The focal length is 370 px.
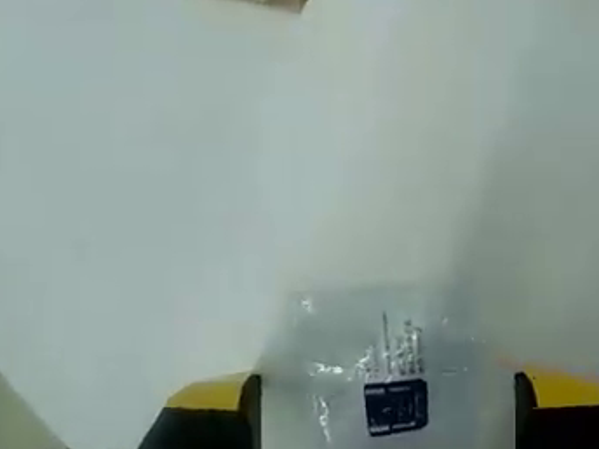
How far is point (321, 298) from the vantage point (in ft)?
0.402

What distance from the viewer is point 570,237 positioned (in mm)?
103

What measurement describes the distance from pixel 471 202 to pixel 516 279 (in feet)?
0.102

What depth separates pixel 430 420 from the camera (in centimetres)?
11.2

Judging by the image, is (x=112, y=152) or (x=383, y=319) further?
(x=112, y=152)

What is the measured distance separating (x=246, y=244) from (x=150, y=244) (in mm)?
42

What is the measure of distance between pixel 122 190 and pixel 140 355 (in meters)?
0.068

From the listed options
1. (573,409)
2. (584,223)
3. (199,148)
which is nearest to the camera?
(573,409)

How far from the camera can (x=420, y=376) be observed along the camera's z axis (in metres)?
0.114

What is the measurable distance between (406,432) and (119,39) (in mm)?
211

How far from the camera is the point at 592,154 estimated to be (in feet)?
0.331

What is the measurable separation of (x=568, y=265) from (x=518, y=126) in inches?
2.10

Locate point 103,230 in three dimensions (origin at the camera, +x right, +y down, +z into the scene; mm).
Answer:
(-87, 4, 146)

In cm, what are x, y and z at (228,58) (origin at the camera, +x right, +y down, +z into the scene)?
(-3.1, -6.5, 13.5)

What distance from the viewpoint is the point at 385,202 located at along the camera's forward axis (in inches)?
4.67

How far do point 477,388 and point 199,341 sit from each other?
0.103m

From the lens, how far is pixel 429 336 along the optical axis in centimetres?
11.4

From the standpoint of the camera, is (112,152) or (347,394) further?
(112,152)

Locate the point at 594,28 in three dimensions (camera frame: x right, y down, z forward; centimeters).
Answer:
(11.8, -8.3, 10.0)

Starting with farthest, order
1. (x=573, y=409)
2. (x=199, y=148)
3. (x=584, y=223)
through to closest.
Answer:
(x=199, y=148), (x=584, y=223), (x=573, y=409)

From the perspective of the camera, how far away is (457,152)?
0.114m

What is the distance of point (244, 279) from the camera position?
0.424 ft

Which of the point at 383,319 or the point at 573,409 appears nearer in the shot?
the point at 573,409
